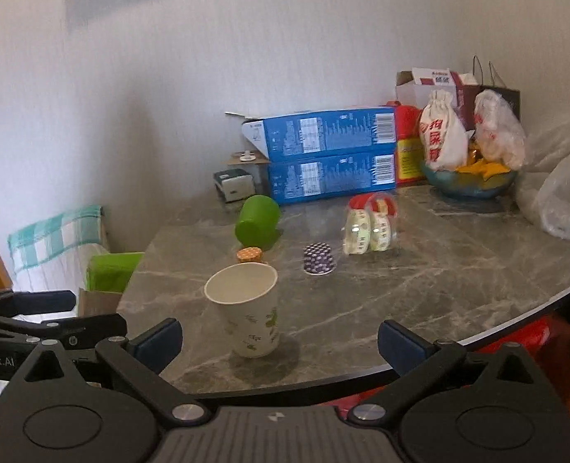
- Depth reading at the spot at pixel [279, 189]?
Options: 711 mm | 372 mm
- 711 mm
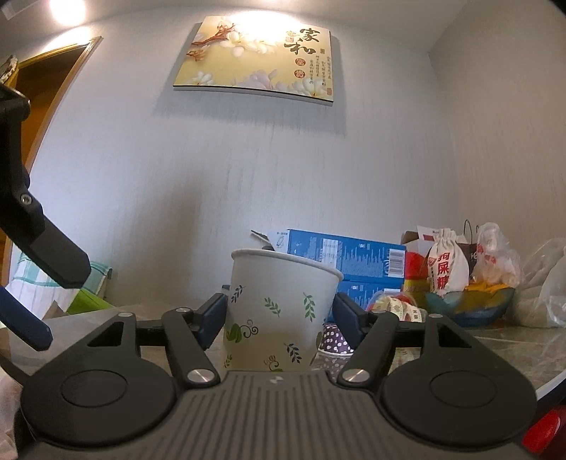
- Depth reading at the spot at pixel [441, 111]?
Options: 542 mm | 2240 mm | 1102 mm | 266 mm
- 1102 mm
